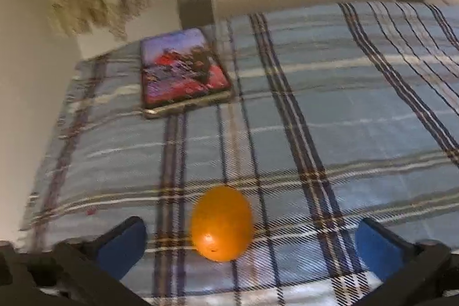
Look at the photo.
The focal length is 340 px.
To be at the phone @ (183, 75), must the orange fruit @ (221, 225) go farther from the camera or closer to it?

Farther

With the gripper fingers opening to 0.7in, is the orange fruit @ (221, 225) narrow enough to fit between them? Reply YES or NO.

NO

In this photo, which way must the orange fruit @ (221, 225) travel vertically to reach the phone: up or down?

Up

